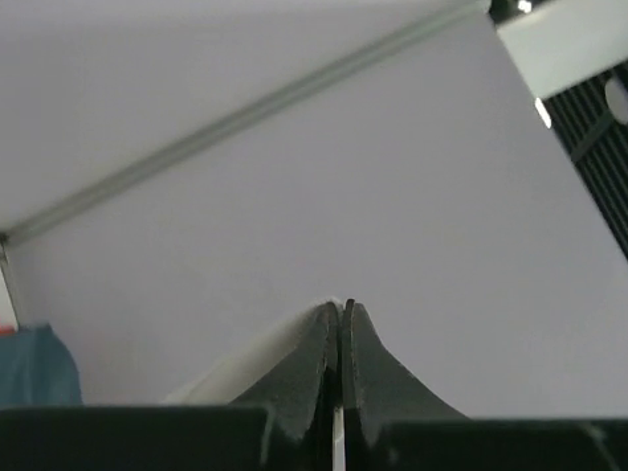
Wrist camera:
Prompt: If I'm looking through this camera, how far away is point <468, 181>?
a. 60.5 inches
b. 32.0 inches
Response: b

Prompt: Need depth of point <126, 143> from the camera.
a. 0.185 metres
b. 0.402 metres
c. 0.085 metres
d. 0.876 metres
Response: d

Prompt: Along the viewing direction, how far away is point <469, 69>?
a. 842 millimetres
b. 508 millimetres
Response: a

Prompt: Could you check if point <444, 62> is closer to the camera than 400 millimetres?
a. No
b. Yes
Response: a

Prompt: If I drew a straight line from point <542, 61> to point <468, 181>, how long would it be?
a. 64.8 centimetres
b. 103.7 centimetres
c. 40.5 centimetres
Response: b

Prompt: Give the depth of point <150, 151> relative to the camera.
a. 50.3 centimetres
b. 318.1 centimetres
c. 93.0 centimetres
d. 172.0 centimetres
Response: c

